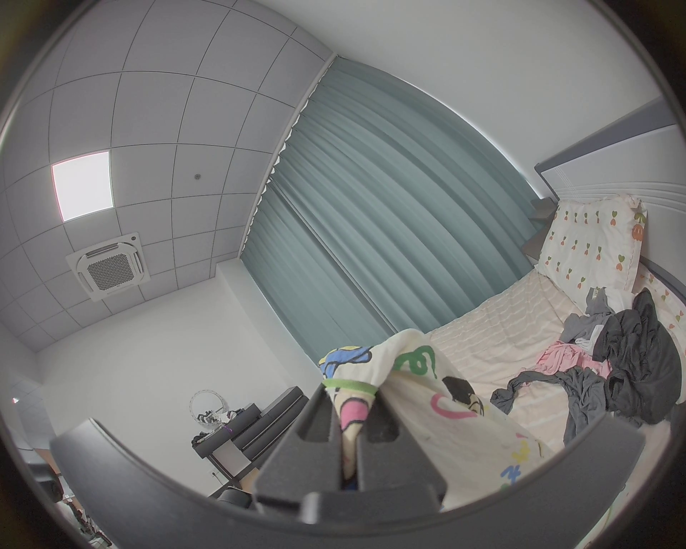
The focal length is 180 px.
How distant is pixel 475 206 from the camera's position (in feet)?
3.755

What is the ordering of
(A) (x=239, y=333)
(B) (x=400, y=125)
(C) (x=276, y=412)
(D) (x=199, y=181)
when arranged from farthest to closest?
(A) (x=239, y=333) > (C) (x=276, y=412) > (D) (x=199, y=181) > (B) (x=400, y=125)

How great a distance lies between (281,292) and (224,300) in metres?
1.182

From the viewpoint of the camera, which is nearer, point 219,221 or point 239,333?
point 219,221

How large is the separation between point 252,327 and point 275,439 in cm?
163.9

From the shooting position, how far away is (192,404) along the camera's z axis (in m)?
1.709

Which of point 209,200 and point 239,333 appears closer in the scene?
point 209,200

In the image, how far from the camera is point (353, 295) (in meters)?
1.985

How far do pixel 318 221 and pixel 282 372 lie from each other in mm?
2281

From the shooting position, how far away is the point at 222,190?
6.156 feet

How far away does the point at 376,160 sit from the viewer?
143.3 cm

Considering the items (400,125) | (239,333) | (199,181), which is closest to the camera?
(400,125)

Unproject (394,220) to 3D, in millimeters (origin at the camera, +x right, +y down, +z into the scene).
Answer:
(447, -464, 1519)

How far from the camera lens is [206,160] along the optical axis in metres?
1.420

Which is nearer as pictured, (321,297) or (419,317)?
(419,317)

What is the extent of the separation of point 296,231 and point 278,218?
382 millimetres

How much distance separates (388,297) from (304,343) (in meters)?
1.696

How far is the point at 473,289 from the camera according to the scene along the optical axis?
130.9 centimetres

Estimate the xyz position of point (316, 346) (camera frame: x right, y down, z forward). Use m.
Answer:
(-0.377, 1.069, 2.629)

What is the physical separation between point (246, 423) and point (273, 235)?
251.2 centimetres

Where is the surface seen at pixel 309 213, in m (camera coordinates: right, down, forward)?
(-0.359, -0.679, 1.990)

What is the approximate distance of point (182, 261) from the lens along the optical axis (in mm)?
2190

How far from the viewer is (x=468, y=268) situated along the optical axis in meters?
1.289
